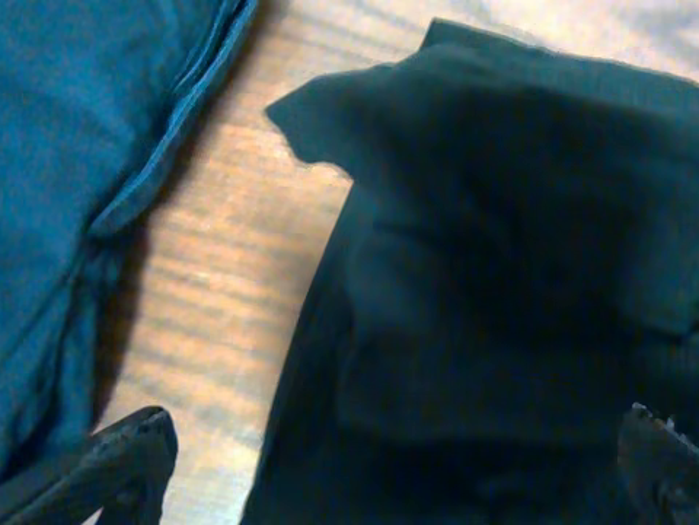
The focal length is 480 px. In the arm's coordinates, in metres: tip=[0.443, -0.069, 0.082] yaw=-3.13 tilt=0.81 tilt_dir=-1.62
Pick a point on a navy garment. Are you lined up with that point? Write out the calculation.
Navy garment: at (591, 260)
Spot straight below the gripper: (381, 432)
Gap right in the image ~ 0.091 m
Gap up in the image ~ 0.072 m
Image right, in the arm's axes = (cos(yaw), sin(yaw)) = (cos(-3.13), sin(-3.13)) = (-1.000, -0.012)
Image up, in the arm's axes = (-sin(yaw), cos(yaw)) = (0.012, -1.000)
Move = gap right * image right + gap up * image up = 0.091 * (-1.000, -0.012) + 0.072 * (0.012, -1.000) = (-0.090, -0.073) m
New position = tip + move = (0.443, -0.069) + (-0.090, -0.073) = (0.353, -0.142) m
Distance to move = sqrt((-0.090)**2 + (-0.073)**2) = 0.116 m
Lined up (within 0.02 m)? 0.116 >= 0.02, so no
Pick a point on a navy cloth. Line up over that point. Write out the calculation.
Navy cloth: at (73, 82)
Spot straight below the gripper: (381, 432)
Gap right in the image ~ -0.115 m
Gap up in the image ~ 0.117 m
Image right, in the arm's axes = (cos(yaw), sin(yaw)) = (cos(-3.13), sin(-3.13)) = (-1.000, -0.012)
Image up, in the arm's axes = (-sin(yaw), cos(yaw)) = (0.012, -1.000)
Move = gap right * image right + gap up * image up = -0.115 * (-1.000, -0.012) + 0.117 * (0.012, -1.000) = (0.116, -0.116) m
New position = tip + move = (0.443, -0.069) + (0.116, -0.116) = (0.559, -0.185) m
Distance to move = sqrt(0.116**2 + (-0.116)**2) = 0.164 m
Lined up to begin with (within 0.02 m)? 0.164 >= 0.02, so no
